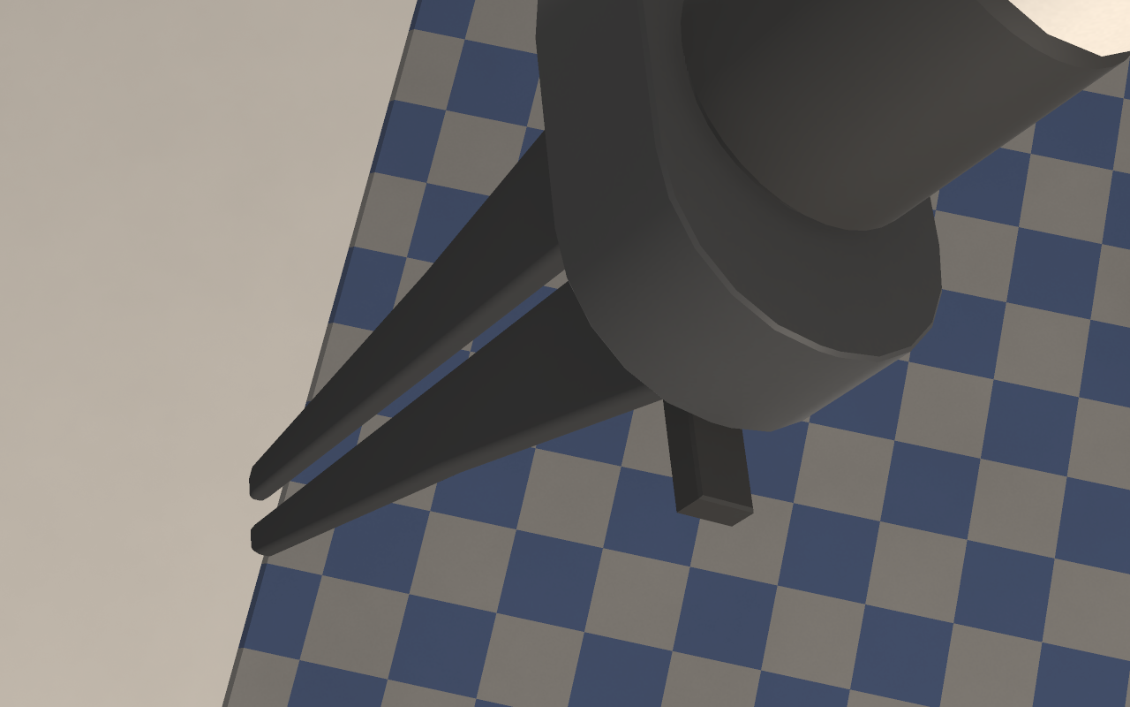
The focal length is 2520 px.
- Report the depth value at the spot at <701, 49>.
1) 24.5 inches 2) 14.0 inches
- 2
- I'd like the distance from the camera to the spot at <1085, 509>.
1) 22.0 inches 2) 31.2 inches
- 2
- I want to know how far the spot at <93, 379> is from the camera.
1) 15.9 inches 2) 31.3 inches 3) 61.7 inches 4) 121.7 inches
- 3
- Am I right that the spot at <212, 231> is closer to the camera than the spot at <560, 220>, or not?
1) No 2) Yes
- 1
